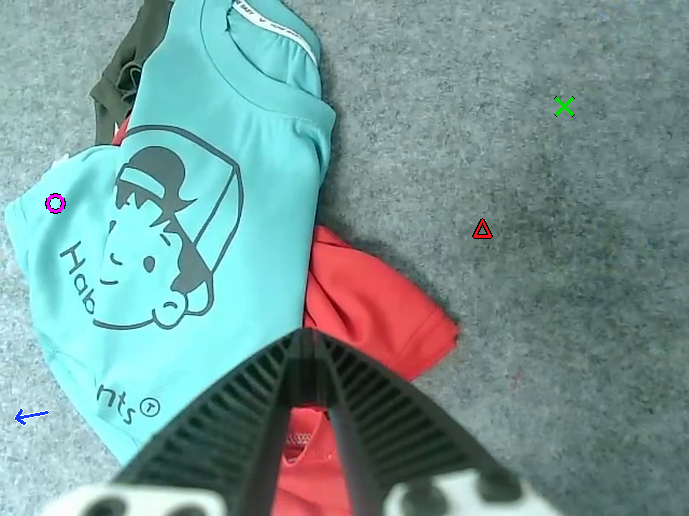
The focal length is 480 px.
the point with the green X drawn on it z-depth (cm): 30
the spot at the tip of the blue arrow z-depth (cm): 33
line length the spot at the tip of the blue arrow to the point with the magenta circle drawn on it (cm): 15
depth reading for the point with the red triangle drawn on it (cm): 29
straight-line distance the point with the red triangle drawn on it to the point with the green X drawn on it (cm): 9
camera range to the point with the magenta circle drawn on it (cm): 32
